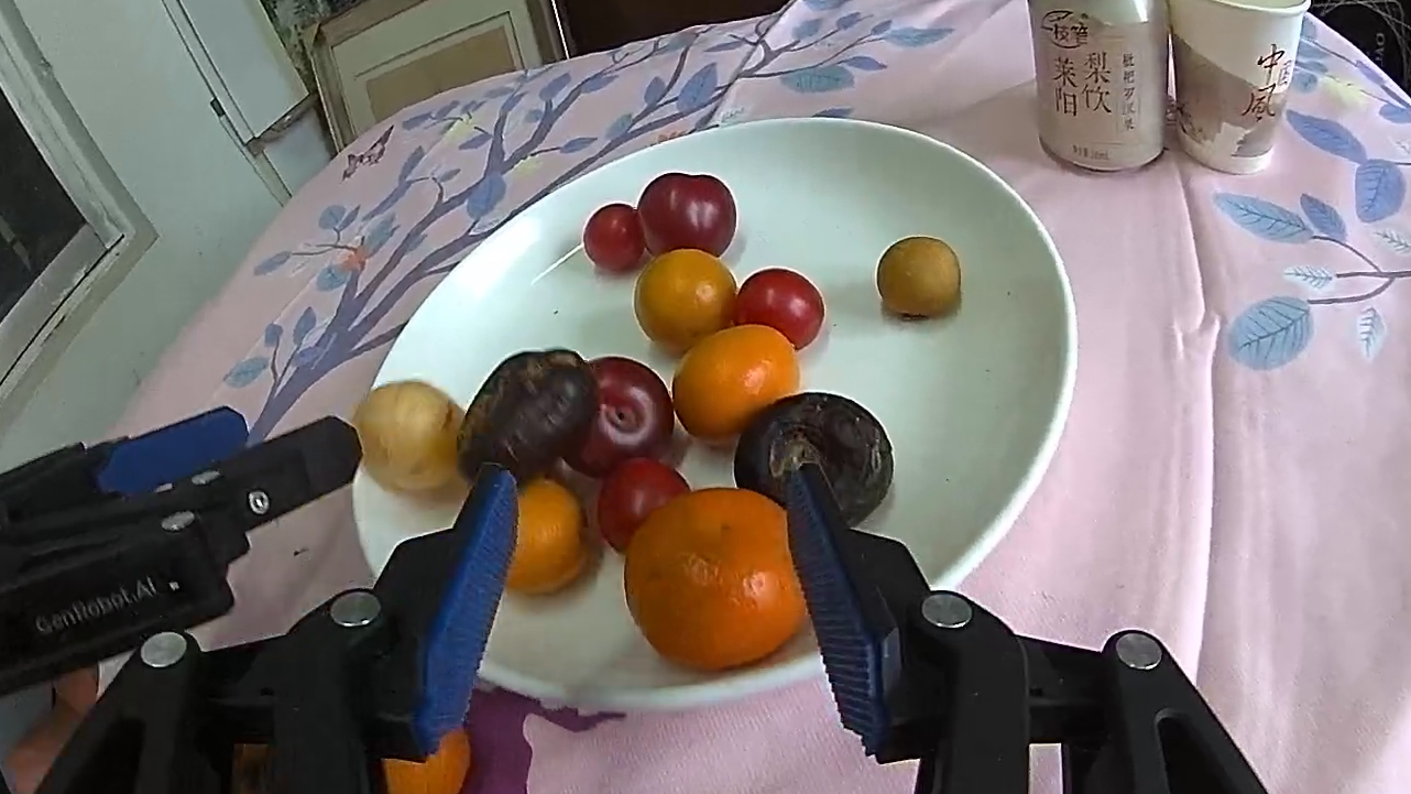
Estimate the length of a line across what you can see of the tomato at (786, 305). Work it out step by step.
True span ≈ 3.0 cm
Edge pixels: (741, 287), (823, 321)
Apparent span = √((823 − 741)² + (321 − 287)²) = 89 px
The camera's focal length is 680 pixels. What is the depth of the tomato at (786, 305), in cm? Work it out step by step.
Distance = focal length × true span ÷ apparent span = 680 × 3.0 ÷ 89 = 22.9 cm
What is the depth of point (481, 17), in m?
1.132
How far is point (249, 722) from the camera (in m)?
0.060
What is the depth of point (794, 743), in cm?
14.5
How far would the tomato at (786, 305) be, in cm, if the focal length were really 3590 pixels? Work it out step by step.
Distance = focal length × true span ÷ apparent span = 3590 × 3.0 ÷ 89 = 121.0 cm
